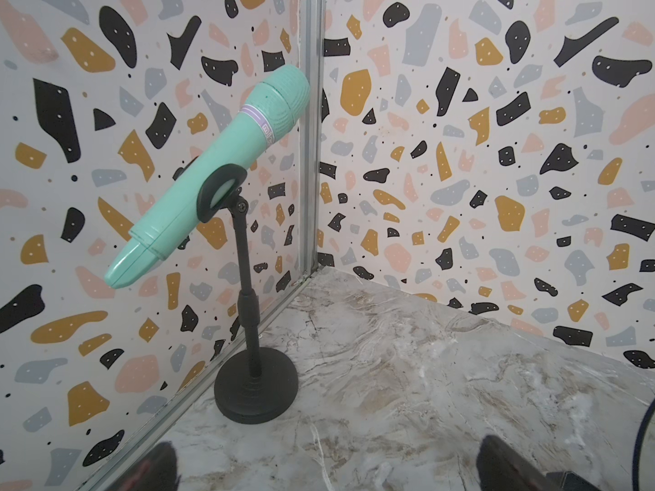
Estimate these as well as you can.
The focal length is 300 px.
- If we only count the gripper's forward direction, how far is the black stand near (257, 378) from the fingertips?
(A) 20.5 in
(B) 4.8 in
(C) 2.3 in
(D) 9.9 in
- (D)
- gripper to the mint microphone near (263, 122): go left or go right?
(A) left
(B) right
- (A)
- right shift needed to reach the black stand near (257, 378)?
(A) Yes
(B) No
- (B)
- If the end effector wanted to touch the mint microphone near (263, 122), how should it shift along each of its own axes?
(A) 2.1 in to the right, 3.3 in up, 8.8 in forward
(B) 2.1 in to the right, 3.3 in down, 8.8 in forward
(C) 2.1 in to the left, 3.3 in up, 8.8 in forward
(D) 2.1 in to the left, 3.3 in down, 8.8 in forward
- (C)
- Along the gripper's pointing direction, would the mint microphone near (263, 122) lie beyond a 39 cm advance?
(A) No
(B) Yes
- (A)
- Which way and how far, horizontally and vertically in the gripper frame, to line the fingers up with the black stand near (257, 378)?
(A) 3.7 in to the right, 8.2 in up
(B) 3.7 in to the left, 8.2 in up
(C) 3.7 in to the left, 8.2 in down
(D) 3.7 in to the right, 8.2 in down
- (C)
